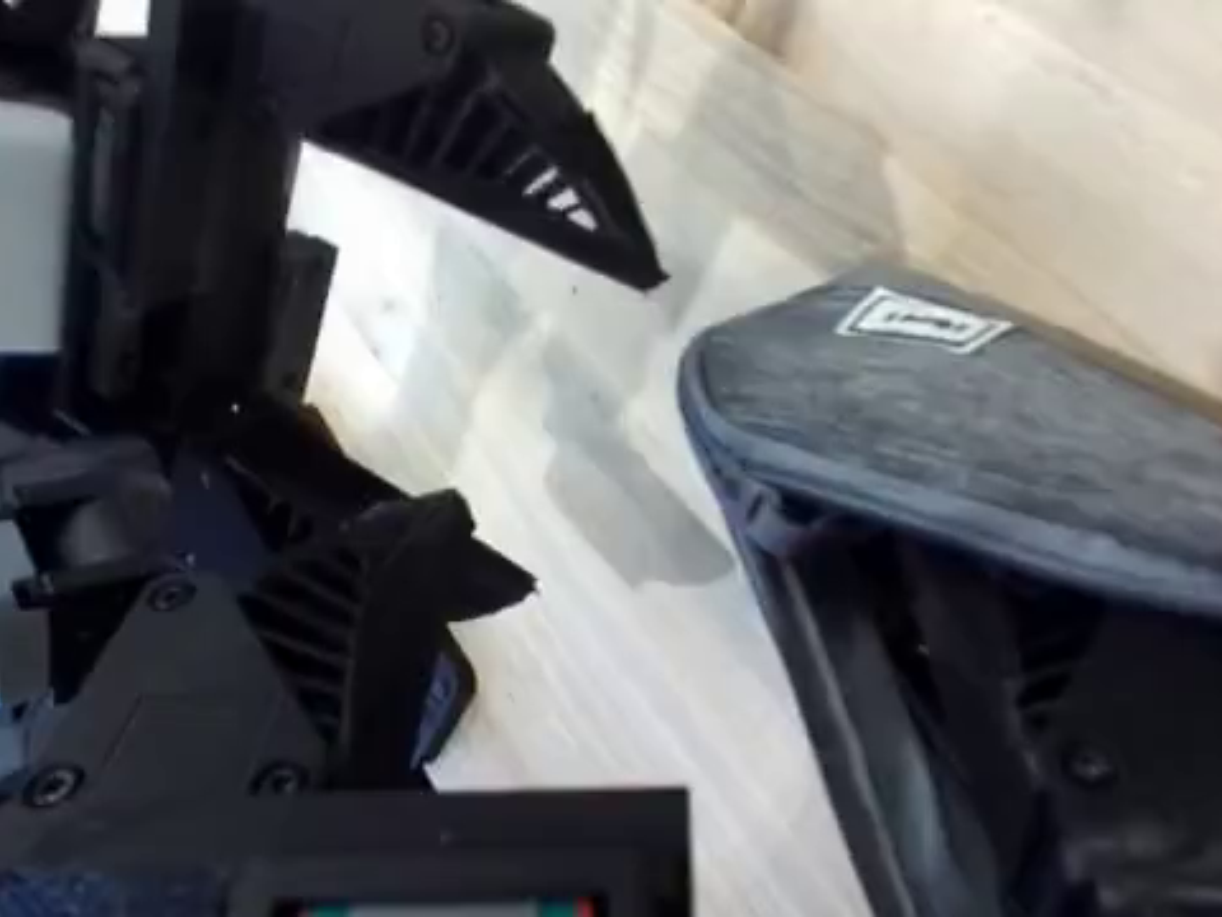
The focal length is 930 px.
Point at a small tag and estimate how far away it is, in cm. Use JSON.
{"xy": [899, 317], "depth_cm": 23.8}
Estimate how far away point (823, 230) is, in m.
0.288
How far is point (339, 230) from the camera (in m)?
0.486
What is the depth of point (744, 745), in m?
0.318
